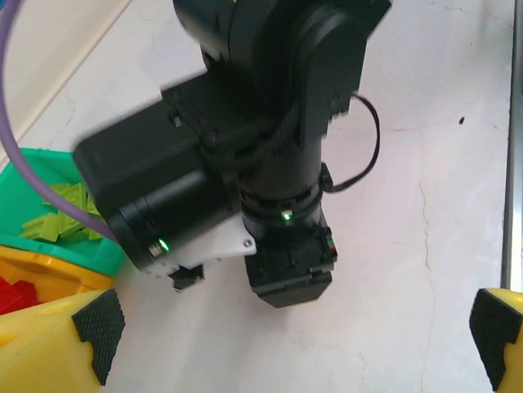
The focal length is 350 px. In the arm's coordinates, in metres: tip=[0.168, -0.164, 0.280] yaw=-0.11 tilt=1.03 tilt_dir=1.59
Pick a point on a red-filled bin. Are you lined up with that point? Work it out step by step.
Red-filled bin: at (13, 290)
Spot straight below the gripper: (358, 371)
Gap right in the picture ≈ -0.370 m
Gap up in the picture ≈ 0.086 m
Picture right, in the arm's axes = (cos(yaw), sin(yaw)) = (cos(-0.11), sin(-0.11)) = (0.994, -0.110)
Picture up, in the arm's axes = (-sin(yaw), cos(yaw)) = (0.110, 0.994)
Move = gap right · picture right + gap up · picture up = -0.370 · (0.994, -0.110) + 0.086 · (0.110, 0.994) = (-0.358, 0.126) m
New position = tip + move = (0.168, -0.164) + (-0.358, 0.126) = (-0.190, -0.038) m
Distance to move = √((-0.358)² + 0.126²) = 0.380 m
Lined up (within 0.02 m)? 0.380 ≥ 0.02, so no
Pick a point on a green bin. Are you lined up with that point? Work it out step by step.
Green bin: at (49, 222)
Spot straight below the gripper: (358, 371)
Gap right in the picture ≈ -0.343 m
Gap up in the picture ≈ 0.160 m
Picture right, in the arm's axes = (cos(yaw), sin(yaw)) = (cos(-0.11), sin(-0.11)) = (0.994, -0.110)
Picture up, in the arm's axes = (-sin(yaw), cos(yaw)) = (0.110, 0.994)
Move = gap right · picture right + gap up · picture up = -0.343 · (0.994, -0.110) + 0.160 · (0.110, 0.994) = (-0.323, 0.197) m
New position = tip + move = (0.168, -0.164) + (-0.323, 0.197) = (-0.155, 0.033) m
Distance to move = √((-0.323)² + 0.197²) = 0.378 m
Lined up (within 0.02 m)? 0.378 ≥ 0.02, so no
